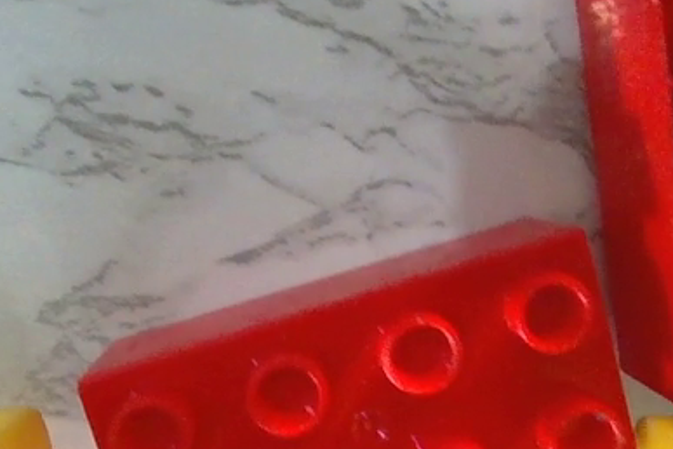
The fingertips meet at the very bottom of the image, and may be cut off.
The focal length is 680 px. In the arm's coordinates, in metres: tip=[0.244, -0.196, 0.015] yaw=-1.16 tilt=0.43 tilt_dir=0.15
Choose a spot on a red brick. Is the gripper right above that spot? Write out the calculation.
Red brick: at (362, 439)
Spot straight below the gripper: (338, 447)
Gap right in the image ~ 0.001 m
Gap up in the image ~ 0.007 m
Image right, in the arm's axes = (cos(yaw), sin(yaw)) = (cos(-1.16), sin(-1.16)) = (0.399, -0.917)
Image up, in the arm's axes = (-sin(yaw), cos(yaw)) = (0.917, 0.399)
Move = gap right * image right + gap up * image up = 0.001 * (0.399, -0.917) + 0.007 * (0.917, 0.399) = (0.007, 0.002) m
Target = tip + move = (0.244, -0.196) + (0.007, 0.002) = (0.251, -0.194) m
Distance to move = sqrt(0.007**2 + 0.002**2) = 0.007 m
Lined up (within 0.02 m)? 0.007 < 0.02, so yes
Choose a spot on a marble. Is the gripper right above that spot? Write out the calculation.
Marble: at (126, 84)
Spot straight below the gripper: (338, 447)
Gap right in the image ~ -0.030 m
Gap up in the image ~ 0.050 m
Image right, in the arm's axes = (cos(yaw), sin(yaw)) = (cos(-1.16), sin(-1.16)) = (0.399, -0.917)
Image up, in the arm's axes = (-sin(yaw), cos(yaw)) = (0.917, 0.399)
Move = gap right * image right + gap up * image up = -0.030 * (0.399, -0.917) + 0.050 * (0.917, 0.399) = (0.034, 0.047) m
Target = tip + move = (0.244, -0.196) + (0.034, 0.047) = (0.278, -0.149) m
Distance to move = sqrt(0.034**2 + 0.047**2) = 0.058 m
Lined up (within 0.02 m)? 0.058 >= 0.02, so no
